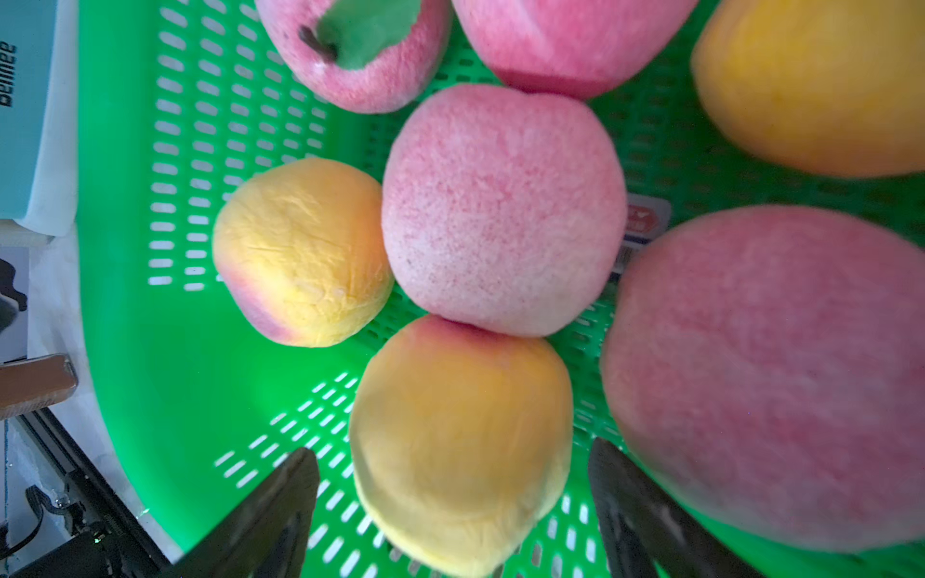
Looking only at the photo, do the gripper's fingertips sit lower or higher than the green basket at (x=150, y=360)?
The gripper's fingertips are lower in the photo.
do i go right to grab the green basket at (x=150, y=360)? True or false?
False
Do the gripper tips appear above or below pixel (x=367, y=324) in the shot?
In the shot, the gripper tips are below pixel (x=367, y=324).
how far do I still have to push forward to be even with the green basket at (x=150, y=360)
Around 0.042 meters to go.
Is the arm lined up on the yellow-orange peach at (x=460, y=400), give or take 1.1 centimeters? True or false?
False
